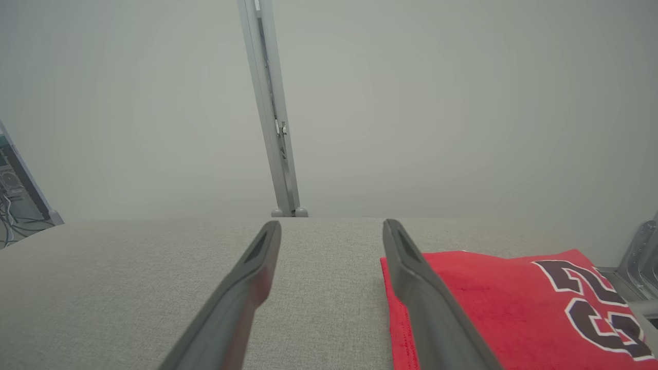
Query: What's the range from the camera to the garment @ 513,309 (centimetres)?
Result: The garment @ 513,309 is at a depth of 21.3 centimeters.
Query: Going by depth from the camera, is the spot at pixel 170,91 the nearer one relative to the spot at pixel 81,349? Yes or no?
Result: No.
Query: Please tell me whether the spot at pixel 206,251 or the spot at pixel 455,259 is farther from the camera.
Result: From the camera's viewpoint, the farther of the spot at pixel 206,251 and the spot at pixel 455,259 is the spot at pixel 206,251.
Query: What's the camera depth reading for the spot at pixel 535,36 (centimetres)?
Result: Along the camera's viewing axis, the spot at pixel 535,36 is 52.5 centimeters out.
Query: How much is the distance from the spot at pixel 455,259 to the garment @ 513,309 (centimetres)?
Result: Between the spot at pixel 455,259 and the garment @ 513,309, the distance is 6.5 centimeters.
